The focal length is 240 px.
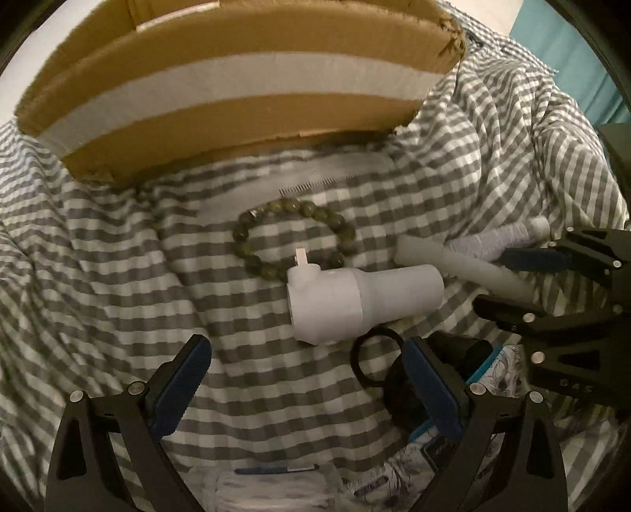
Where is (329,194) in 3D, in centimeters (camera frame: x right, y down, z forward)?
(1.4, -5.5, 17.6)

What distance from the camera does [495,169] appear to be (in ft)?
0.572

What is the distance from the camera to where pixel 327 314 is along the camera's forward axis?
0.445 feet

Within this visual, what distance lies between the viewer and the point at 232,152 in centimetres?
17.5

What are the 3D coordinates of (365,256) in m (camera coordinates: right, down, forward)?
(0.039, -0.007, 0.170)

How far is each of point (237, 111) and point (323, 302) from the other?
0.137m

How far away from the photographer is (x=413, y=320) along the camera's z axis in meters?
0.162

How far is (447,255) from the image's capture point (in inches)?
6.35

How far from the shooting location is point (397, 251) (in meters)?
0.172

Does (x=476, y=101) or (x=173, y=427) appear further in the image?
(x=476, y=101)

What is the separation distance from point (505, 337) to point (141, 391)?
0.253 metres

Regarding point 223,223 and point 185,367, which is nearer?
point 185,367

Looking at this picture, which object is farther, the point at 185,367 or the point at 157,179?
the point at 157,179

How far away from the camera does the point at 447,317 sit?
0.535ft

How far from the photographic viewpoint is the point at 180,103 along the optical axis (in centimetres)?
10.7

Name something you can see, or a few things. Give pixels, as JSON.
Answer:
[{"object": "rumpled grey-and-white gingham cloth", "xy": [118, 244]}]

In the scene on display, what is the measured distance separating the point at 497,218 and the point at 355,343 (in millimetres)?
166

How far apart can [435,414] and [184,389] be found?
0.101 metres
